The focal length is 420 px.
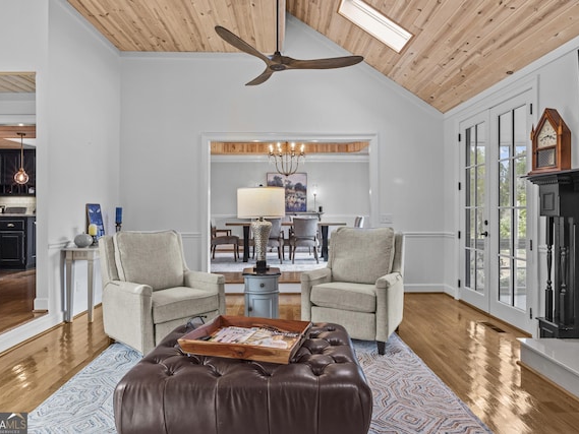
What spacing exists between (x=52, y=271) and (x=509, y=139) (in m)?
4.55

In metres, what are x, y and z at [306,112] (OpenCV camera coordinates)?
(0.23, -1.37, 5.49)

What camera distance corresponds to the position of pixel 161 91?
5.45 meters

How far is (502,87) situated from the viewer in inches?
162

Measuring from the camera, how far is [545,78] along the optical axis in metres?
3.46

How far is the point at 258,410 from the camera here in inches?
62.7

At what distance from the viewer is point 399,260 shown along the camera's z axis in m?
3.72

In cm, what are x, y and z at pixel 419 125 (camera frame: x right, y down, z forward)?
(171, -120, 552)

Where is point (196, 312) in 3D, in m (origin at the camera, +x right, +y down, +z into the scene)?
(-0.72, 0.75, 3.27)

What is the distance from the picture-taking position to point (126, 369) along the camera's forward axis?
9.44 ft

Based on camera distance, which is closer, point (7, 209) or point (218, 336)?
point (218, 336)

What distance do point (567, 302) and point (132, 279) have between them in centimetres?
330

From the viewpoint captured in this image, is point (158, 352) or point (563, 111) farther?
point (563, 111)

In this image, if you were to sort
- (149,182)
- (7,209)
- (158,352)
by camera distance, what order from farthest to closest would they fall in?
(7,209) > (149,182) > (158,352)

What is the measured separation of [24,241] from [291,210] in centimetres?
602

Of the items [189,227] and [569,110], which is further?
[189,227]

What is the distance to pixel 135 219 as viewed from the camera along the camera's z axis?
5458mm

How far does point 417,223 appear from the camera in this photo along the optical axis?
18.2ft

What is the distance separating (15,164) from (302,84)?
6.15 metres

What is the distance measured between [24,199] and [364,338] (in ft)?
25.2

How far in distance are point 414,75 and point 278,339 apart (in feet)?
13.3

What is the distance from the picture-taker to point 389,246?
3.70 meters

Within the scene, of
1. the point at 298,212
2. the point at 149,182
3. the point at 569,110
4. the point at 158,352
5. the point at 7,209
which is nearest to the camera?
the point at 158,352
